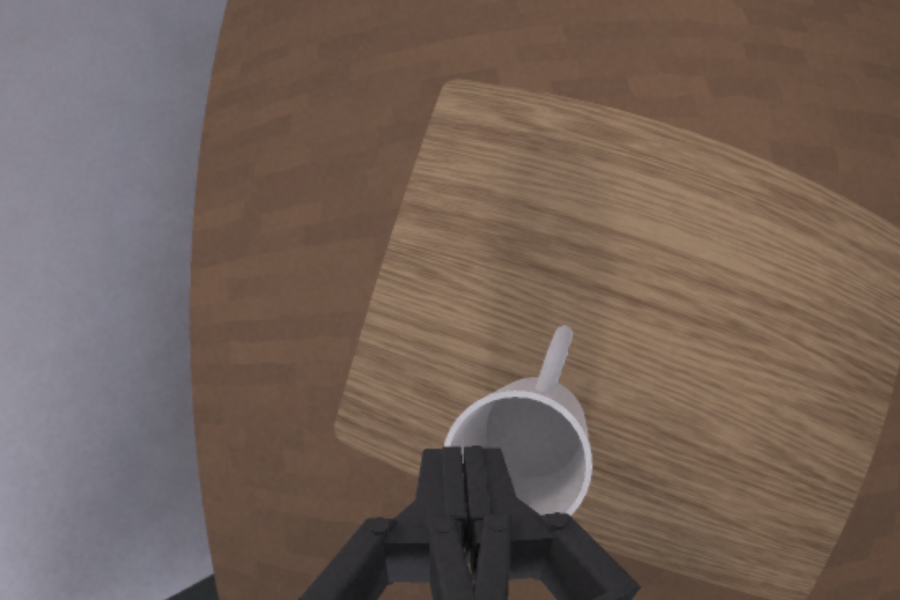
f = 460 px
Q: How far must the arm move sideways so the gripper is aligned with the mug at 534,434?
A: 6.6 centimeters right
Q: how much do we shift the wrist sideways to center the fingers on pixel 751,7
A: 27.4 centimeters right
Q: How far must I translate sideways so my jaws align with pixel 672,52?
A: 18.8 centimeters right
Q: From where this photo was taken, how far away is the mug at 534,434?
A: 31.1 centimeters
